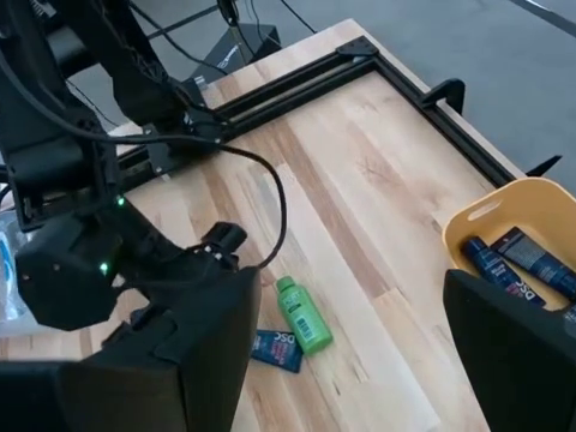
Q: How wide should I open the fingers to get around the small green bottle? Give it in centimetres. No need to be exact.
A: about 4 cm
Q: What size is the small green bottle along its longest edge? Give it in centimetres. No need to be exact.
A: about 10 cm
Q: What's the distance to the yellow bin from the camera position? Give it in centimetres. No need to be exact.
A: about 46 cm
